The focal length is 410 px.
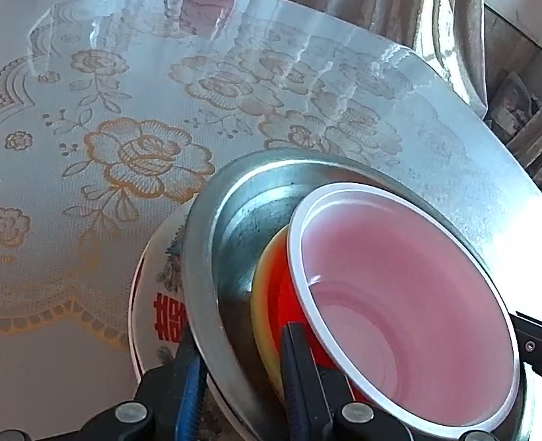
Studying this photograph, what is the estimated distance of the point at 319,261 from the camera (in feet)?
0.606

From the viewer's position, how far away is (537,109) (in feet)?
7.196

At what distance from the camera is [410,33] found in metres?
1.651

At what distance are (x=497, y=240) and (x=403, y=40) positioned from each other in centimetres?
157.7

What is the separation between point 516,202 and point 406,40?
1.437 m

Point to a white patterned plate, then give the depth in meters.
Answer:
(157, 295), 0.150 meters

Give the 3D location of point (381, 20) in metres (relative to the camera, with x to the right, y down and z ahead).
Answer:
(0.521, -0.914, 1.661)

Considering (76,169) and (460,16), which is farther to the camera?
(460,16)

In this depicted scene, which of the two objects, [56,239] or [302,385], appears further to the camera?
[56,239]

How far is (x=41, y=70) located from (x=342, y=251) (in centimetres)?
29.5

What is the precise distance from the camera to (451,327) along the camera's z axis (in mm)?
177

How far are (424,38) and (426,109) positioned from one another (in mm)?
1389

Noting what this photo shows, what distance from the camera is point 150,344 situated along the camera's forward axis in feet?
0.446

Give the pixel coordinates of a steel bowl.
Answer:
[239, 201]

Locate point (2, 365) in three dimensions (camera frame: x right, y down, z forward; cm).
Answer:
(-11.5, 6.3, 14.0)

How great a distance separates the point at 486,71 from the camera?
2388 mm

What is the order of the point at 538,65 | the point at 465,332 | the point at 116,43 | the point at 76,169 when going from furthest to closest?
the point at 538,65, the point at 116,43, the point at 76,169, the point at 465,332

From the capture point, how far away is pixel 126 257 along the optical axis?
208 mm

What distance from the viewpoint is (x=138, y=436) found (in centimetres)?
7.0
